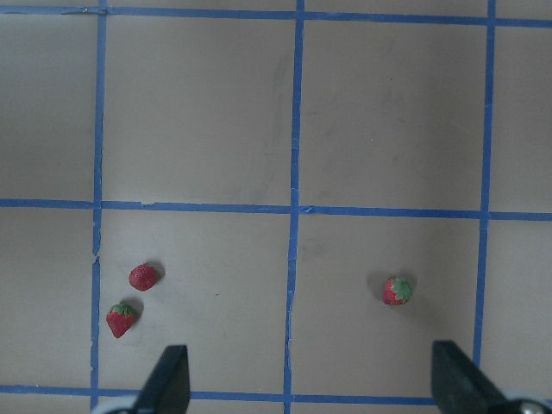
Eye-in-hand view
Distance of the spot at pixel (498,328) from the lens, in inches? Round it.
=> 20 in
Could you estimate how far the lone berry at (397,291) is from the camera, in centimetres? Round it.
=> 48 cm
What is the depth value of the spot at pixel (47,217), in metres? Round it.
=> 0.50 m
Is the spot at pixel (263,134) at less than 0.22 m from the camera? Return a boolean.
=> False
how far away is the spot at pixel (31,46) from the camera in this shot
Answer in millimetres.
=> 492 mm
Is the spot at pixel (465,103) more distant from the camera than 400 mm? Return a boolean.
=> True
